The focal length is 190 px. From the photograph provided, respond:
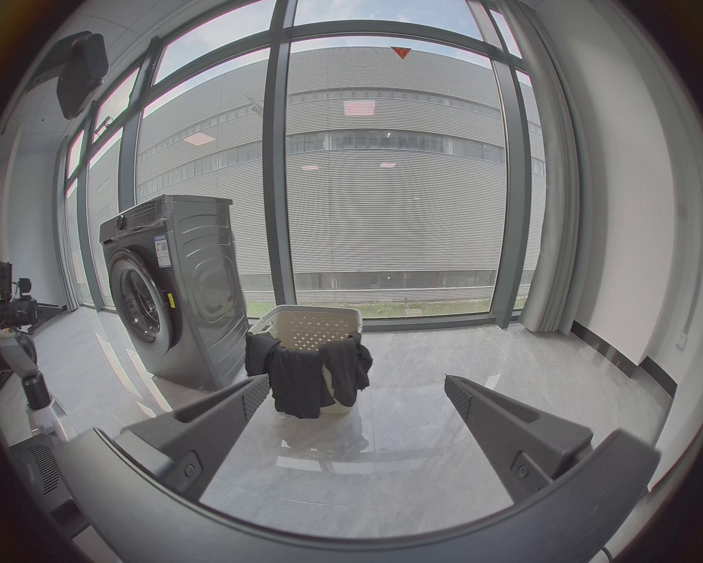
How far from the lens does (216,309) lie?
69.8 cm

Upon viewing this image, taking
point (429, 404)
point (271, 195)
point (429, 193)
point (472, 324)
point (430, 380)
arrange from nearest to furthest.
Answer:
point (429, 404) → point (430, 380) → point (271, 195) → point (429, 193) → point (472, 324)

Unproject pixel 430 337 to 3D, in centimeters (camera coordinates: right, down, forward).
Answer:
(49.3, 34.6, 111.5)

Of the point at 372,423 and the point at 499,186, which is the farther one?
the point at 499,186

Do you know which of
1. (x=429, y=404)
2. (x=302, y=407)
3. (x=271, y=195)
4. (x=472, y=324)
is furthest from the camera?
(x=472, y=324)

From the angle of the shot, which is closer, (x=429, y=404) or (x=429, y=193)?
(x=429, y=404)

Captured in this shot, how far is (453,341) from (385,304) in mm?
490

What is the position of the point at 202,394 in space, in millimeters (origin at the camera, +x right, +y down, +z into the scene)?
(-689, 518, 654)

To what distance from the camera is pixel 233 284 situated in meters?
0.823

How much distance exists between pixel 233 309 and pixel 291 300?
38.1 centimetres

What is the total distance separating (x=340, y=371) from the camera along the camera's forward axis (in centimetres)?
48.3

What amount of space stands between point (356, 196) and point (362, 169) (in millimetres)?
157

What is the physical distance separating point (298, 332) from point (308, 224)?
61.7cm

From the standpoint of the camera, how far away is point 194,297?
1.873 ft

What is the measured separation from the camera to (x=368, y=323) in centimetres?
121.6

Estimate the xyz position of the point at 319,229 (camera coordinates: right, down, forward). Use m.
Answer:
(-0.189, -0.305, 1.080)

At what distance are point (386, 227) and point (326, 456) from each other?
109.8cm

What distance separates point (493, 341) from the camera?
0.999 m

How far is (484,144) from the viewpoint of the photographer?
87.8 cm

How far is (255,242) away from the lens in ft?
3.600

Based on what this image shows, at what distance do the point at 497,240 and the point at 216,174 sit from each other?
1.890 meters

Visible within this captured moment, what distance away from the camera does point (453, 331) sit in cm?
115.5
